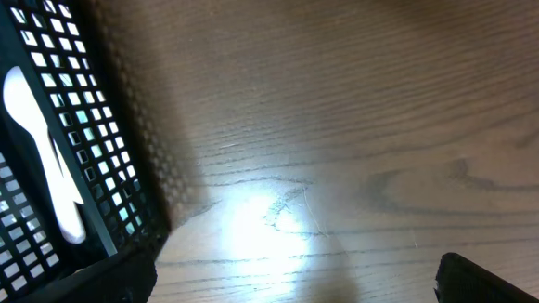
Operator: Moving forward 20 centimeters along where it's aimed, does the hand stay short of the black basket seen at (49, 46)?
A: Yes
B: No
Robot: B
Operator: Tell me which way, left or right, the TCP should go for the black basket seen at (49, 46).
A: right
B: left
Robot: B
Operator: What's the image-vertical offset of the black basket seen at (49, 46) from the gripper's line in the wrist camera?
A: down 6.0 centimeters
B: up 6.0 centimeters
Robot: B
